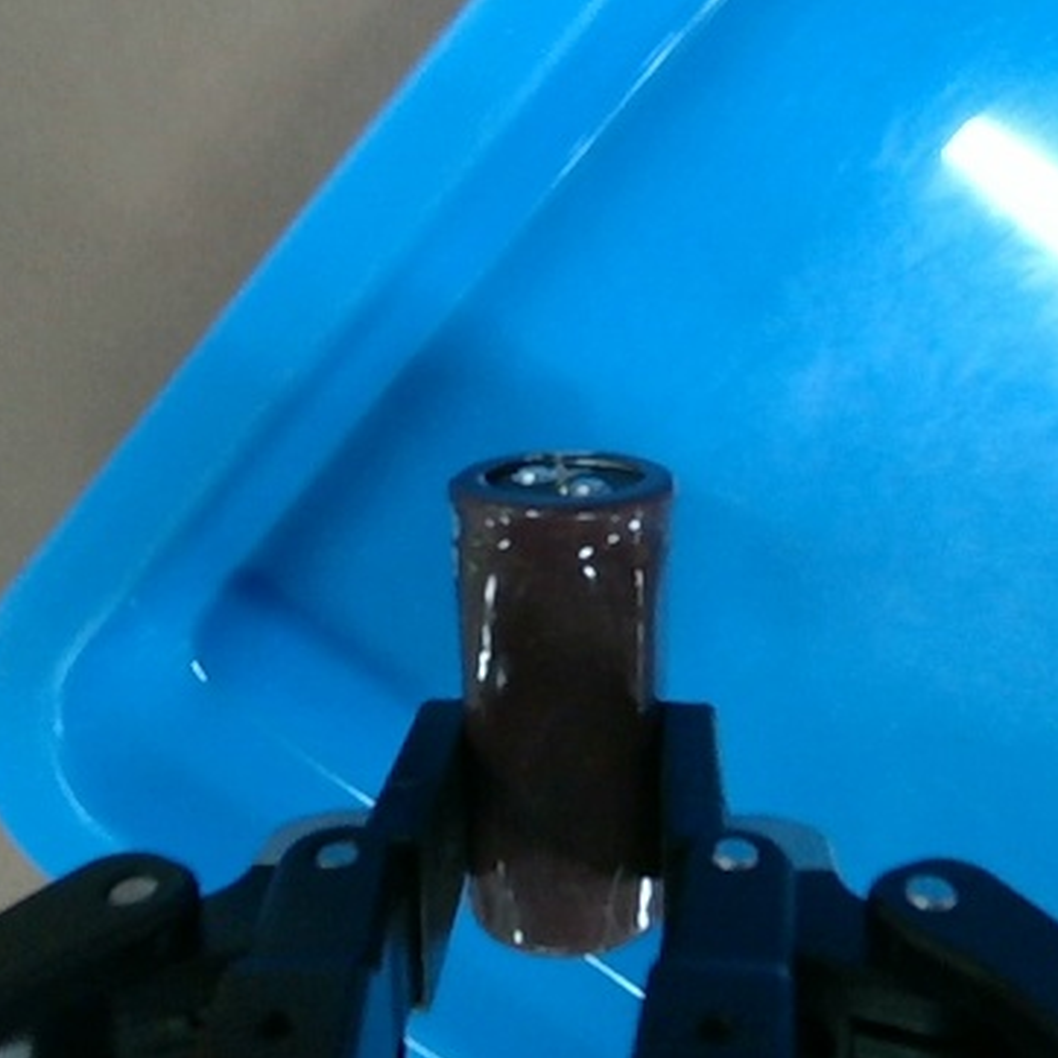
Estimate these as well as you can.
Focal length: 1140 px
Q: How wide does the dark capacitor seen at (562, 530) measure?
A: 2.3cm.
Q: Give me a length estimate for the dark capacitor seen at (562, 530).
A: 6.2cm.
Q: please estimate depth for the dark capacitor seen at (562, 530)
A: 13.0cm.
